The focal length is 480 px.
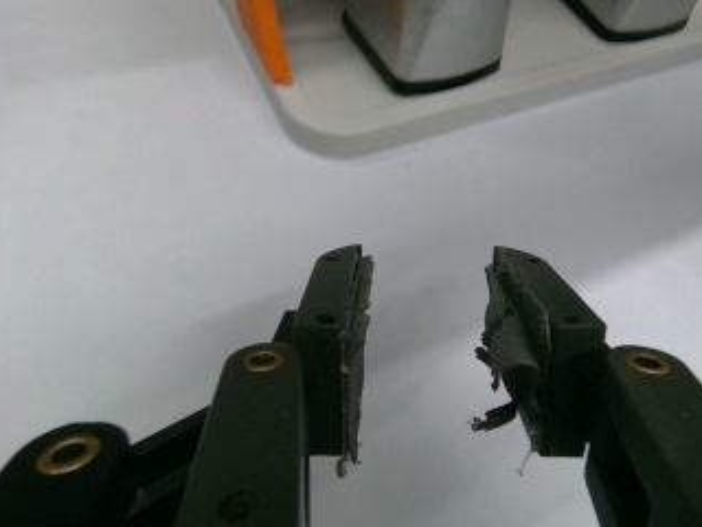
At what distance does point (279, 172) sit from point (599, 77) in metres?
0.144

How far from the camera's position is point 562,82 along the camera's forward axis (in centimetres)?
19.0

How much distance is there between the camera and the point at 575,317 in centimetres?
6.7

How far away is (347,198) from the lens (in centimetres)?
16.4

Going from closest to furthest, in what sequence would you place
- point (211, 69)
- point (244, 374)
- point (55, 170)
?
point (244, 374)
point (55, 170)
point (211, 69)

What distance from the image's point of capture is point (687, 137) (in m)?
0.192

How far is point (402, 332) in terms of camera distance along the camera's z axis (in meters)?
0.142

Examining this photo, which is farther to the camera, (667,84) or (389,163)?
(667,84)

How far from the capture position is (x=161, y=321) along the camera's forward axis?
13.9cm

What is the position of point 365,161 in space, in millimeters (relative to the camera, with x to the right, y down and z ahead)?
(5, -37, 173)

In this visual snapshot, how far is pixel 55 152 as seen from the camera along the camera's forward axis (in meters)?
0.167

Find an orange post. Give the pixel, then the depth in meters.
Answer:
(262, 38), 0.164 meters

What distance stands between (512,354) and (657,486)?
0.028 m

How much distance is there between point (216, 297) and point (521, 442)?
0.096 metres

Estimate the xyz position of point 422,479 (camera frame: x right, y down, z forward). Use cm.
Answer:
(1.9, 5.6, 12.2)

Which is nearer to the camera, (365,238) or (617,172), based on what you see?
(365,238)

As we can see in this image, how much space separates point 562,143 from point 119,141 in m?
0.165

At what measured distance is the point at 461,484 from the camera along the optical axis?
12.2 cm
